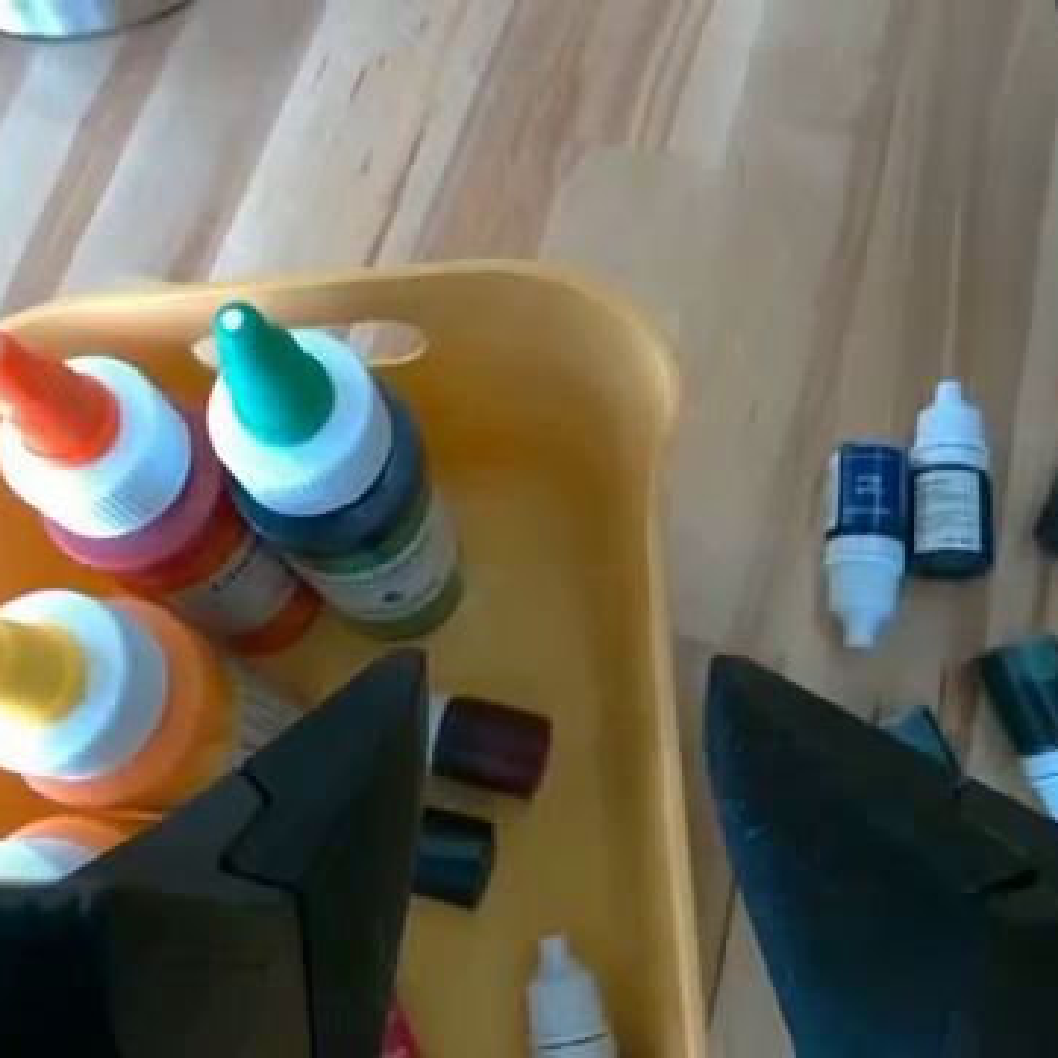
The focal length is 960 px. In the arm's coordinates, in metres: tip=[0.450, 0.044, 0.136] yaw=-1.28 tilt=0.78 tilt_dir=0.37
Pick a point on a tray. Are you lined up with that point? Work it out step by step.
Tray: at (645, 442)
Spot straight below the gripper: (585, 834)
Error right in the image ≈ 0.014 m
Error up in the image ≈ 0.065 m
Image right, in the arm's axes = (cos(yaw), sin(yaw)) = (cos(-1.28), sin(-1.28)) = (0.287, -0.958)
Image up, in the arm's axes = (-sin(yaw), cos(yaw)) = (0.958, 0.287)
Move = error right × image right + error up × image up = 0.014 × (0.287, -0.958) + 0.065 × (0.958, 0.287) = (0.066, 0.005) m
Goal = tip + move = (0.450, 0.044) + (0.066, 0.005) = (0.516, 0.049) m
Length of the move = √(0.066² + 0.005²) = 0.066 m
Lined up (within 0.02 m)? 0.066 ≥ 0.02, so no
